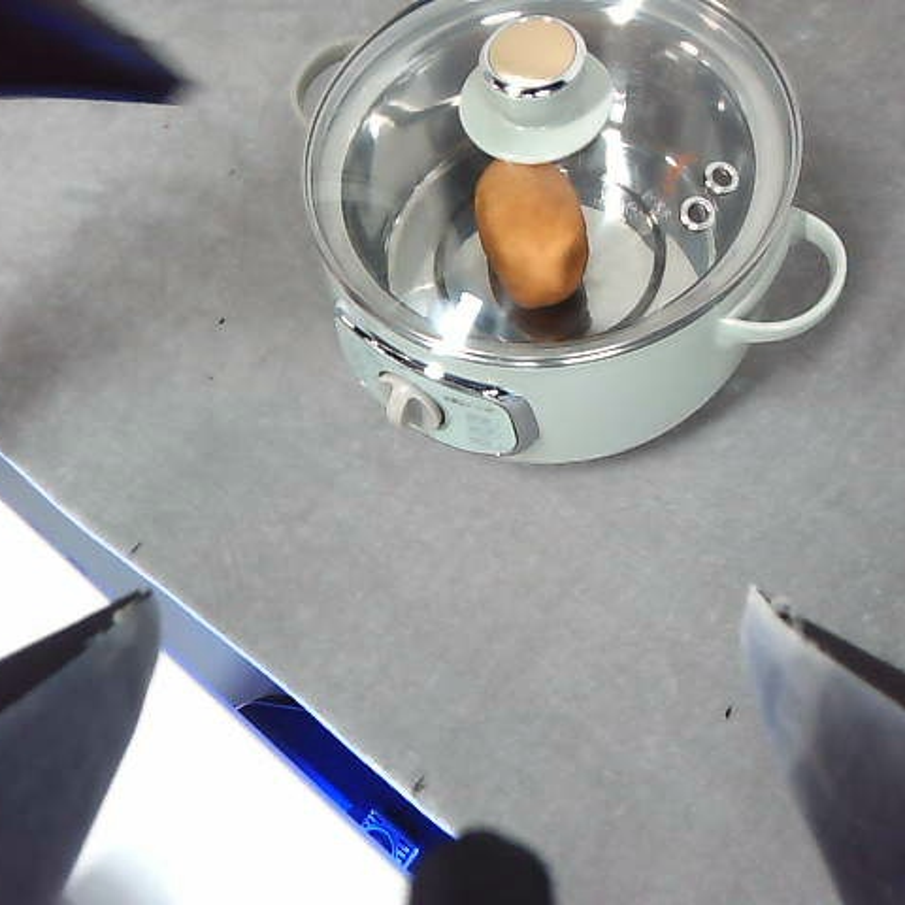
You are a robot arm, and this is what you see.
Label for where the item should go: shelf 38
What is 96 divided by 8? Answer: 12
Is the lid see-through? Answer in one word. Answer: Yes
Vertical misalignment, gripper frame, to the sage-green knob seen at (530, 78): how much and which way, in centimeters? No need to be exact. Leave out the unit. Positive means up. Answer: 9
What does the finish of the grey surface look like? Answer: It has a faintly mottled grey finish with a few small dark specks.
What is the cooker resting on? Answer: A grey tabletop
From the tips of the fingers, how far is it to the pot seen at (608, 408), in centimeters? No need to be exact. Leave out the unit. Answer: 29
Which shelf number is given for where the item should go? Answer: Shelf 38
